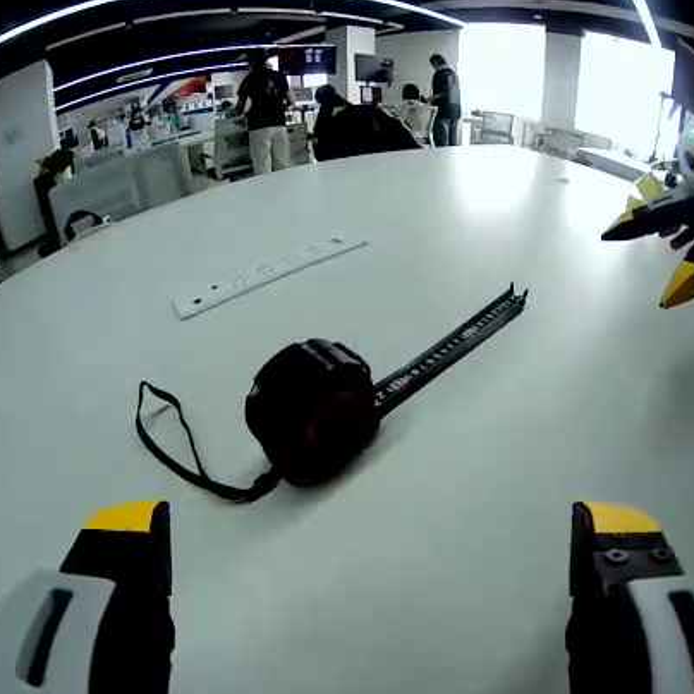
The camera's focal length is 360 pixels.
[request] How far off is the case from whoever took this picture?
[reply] 0.202 meters
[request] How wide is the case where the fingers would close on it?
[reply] 0.084 meters
